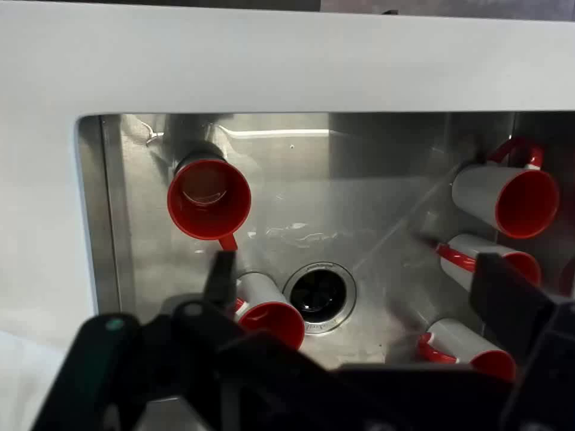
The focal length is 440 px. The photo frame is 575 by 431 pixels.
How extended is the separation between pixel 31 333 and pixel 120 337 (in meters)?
0.363

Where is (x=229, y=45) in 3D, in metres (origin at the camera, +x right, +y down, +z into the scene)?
(-0.049, -0.144, 0.371)

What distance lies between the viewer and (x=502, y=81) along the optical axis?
0.440 metres

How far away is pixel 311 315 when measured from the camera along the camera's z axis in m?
0.473

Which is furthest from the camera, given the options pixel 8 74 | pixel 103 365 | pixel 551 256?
pixel 551 256

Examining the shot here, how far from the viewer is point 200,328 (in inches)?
4.19

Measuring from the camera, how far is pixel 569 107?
18.32 inches

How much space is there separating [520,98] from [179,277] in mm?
380

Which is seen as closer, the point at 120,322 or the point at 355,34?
the point at 120,322

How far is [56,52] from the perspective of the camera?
34.2 centimetres

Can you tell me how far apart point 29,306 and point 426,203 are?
397 millimetres

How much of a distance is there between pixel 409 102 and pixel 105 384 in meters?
0.395

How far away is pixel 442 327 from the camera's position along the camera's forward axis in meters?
0.510

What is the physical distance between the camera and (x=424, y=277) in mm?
489

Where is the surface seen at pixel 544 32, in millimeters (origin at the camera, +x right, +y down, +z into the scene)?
(249, -177, 438)

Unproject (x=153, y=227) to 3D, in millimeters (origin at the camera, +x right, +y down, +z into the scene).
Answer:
(-124, 11, 402)

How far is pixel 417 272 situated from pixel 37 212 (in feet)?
1.248

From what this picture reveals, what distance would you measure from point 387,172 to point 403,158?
0.022 metres

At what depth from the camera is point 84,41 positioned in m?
0.345

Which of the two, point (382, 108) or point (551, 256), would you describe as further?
point (551, 256)

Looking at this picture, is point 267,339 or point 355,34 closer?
point 267,339

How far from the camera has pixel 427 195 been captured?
0.464m

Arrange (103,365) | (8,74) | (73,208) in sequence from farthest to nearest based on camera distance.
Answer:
(73,208), (8,74), (103,365)
